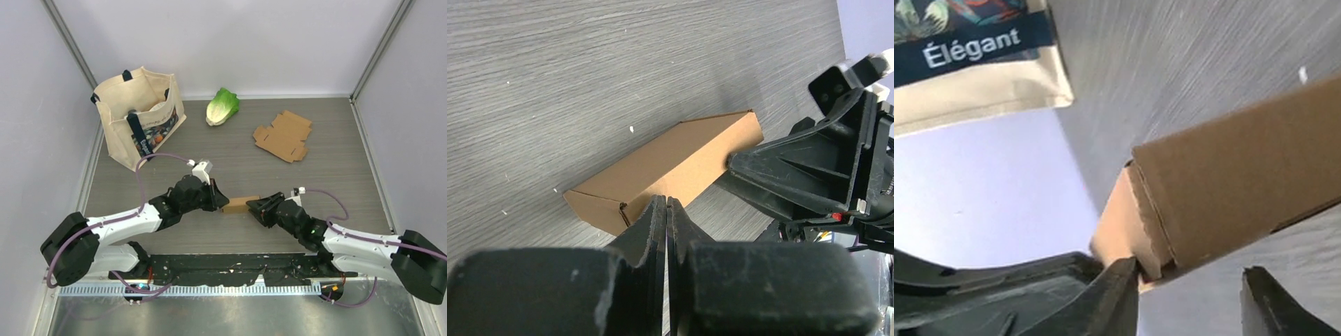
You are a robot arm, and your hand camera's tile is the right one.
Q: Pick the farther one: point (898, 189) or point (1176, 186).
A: point (898, 189)
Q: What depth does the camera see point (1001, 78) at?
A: 22.7 inches
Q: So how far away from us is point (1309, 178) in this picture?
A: 4.3 inches
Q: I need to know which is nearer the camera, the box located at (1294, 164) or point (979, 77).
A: the box located at (1294, 164)
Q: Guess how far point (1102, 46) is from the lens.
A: 16.4 inches
